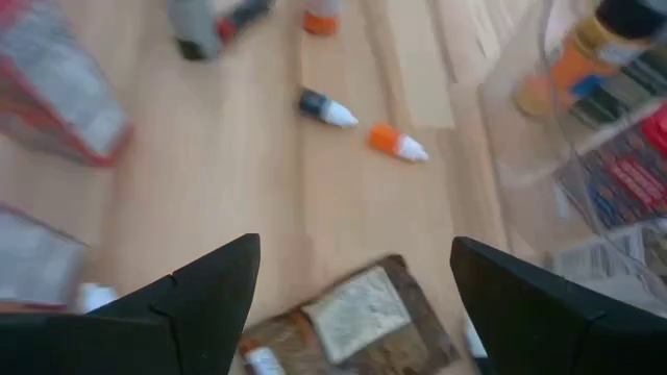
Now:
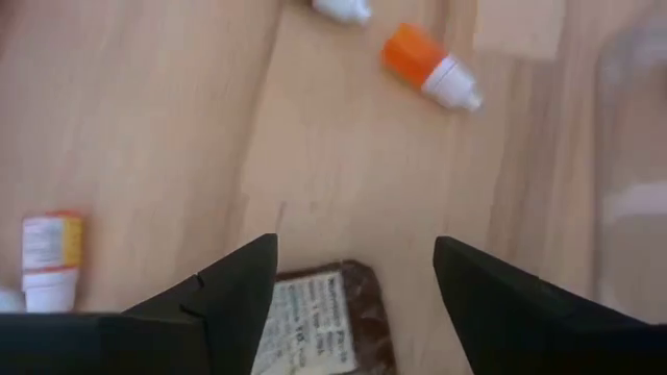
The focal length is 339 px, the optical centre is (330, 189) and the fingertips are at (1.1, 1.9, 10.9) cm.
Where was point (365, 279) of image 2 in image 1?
[401, 267]
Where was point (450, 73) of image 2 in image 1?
[409, 142]
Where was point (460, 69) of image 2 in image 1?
[412, 139]
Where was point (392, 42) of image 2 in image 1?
[374, 132]
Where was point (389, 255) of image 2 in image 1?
[407, 248]
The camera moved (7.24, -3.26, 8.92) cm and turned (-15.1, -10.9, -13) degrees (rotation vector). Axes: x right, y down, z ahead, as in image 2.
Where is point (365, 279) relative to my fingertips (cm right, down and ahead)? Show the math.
In image 1: (401, 267)
Lens distortion: small
With the camera's turn undone = (401, 267) rotated by (15.1, 10.9, 13) degrees = (458, 200)
Parallax in x = 458 - 365 = 93 px
Pixels from centre = 458 - 330 = 128 px
Depth = (focal length · move right - pixels from centre · move ahead) / parallax = (339 · 7.24 - 128 · 8.92) / 93 = (2454.36 - 1141.76) / 93 = 1312.6 / 93 = 14.1 cm
Right of the camera = (x - centre x) · depth / focal length = (365 - 330) · 14.1 / 339 = 1.5 cm
Down from the camera = (y - centre y) · depth / focal length = (279 - 189) · 14.1 / 339 = 3.7 cm
Offset = (right, down, depth) - fingertips = (1.5, 3.7, 14.1) - (1.1, 1.9, 10.9) = (0.4, 1.8, 3.2) cm
Between the fingers? no
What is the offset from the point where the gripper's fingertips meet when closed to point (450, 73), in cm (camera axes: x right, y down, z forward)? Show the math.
In image 1: (409, 142)
Lens distortion: small
With the camera's turn undone = (409, 142) rotated by (15.1, 10.9, 13) degrees = (511, 69)
Parallax in x = 511 - 450 = 61 px
Pixels from centre = 511 - 330 = 181 px
Depth = (focal length · move right - pixels from centre · move ahead) / parallax = (339 · 7.24 - 181 · 8.92) / 61 = (2454.36 - 1614.52) / 61 = 839.84 / 61 = 13.8 cm
Right of the camera = (x - centre x) · depth / focal length = (450 - 330) · 13.8 / 339 = 4.9 cm
Down from the camera = (y - centre y) · depth / focal length = (73 - 189) · 13.8 / 339 = -4.7 cm
Offset = (right, down, depth) - fingertips = (4.9, -4.7, 13.8) - (1.1, 1.9, 10.9) = (3.8, -6.6, 2.9) cm
Between the fingers? no
